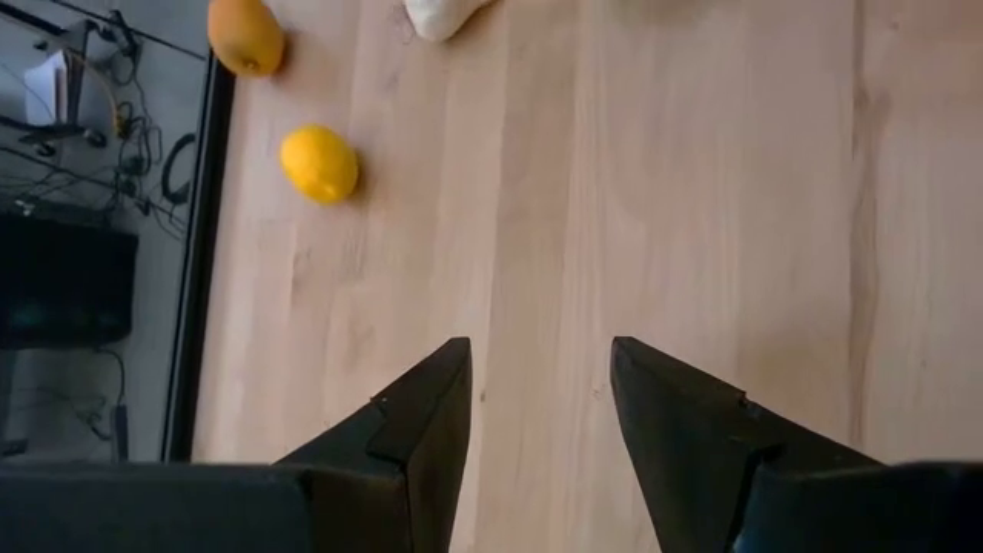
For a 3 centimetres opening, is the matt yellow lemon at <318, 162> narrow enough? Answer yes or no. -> No.
